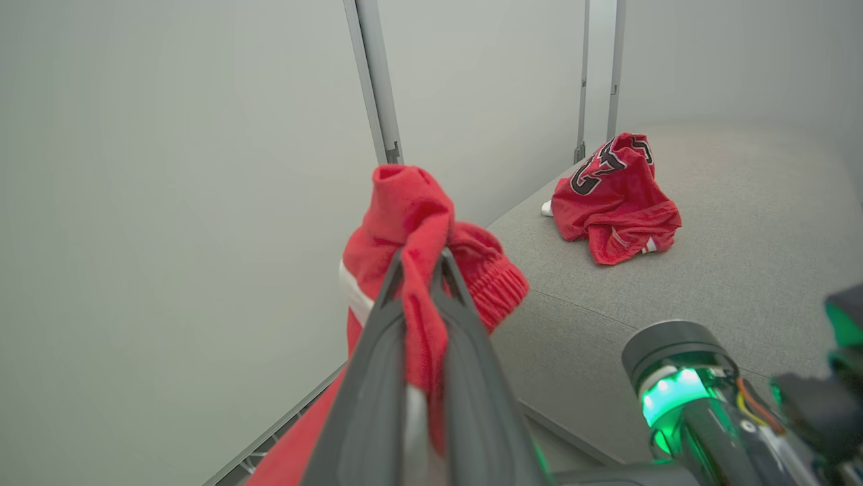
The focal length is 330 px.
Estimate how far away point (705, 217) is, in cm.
50.0
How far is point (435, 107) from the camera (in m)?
0.79
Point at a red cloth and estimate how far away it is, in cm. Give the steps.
Location: (612, 208)
Edges: (591, 158), (633, 254)
Size in the image = √((633 - 591)² + (254 - 158)²) = 105 px
Actual size ≈ 14.6 cm
Distance = focal length × actual size / size in the image = 330 × 14.6 / 105 = 45.9 cm
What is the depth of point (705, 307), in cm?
36.4
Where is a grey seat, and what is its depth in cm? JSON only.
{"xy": [765, 252], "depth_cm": 40.8}
